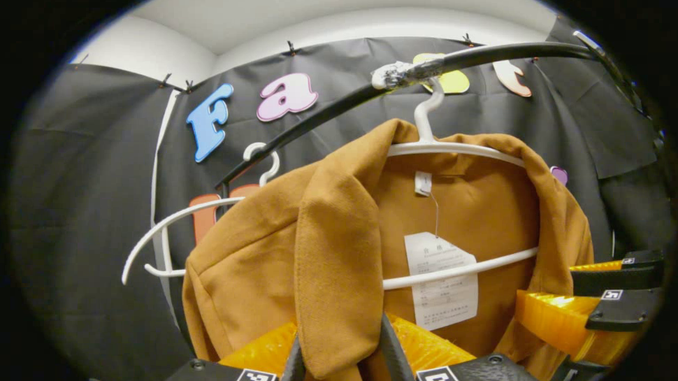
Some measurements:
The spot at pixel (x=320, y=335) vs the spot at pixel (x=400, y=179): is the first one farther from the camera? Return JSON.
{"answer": false}
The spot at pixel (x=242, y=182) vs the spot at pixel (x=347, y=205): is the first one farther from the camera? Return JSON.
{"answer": true}
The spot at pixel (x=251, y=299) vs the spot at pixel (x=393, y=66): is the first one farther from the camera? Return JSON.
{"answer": false}
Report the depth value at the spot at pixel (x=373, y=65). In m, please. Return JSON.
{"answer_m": 0.631}
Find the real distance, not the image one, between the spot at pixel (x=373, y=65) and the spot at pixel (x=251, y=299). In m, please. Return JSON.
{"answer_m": 0.775}
